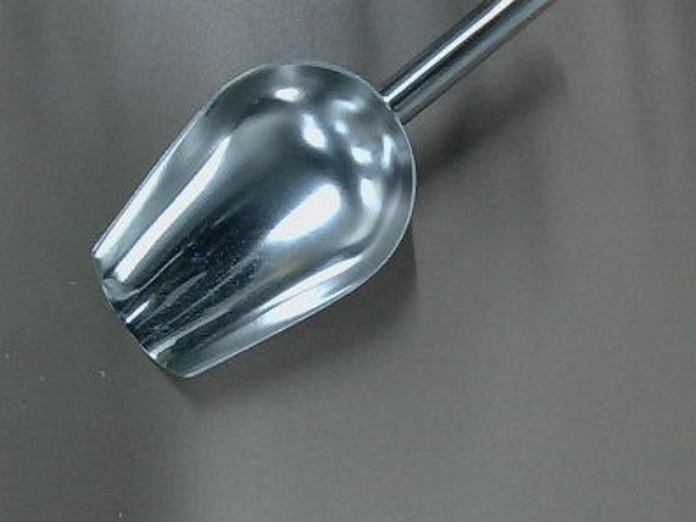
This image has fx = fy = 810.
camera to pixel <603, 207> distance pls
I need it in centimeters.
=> 36.5 centimeters
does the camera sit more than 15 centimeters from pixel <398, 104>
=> yes
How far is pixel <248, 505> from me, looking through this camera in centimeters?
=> 34.3 centimeters
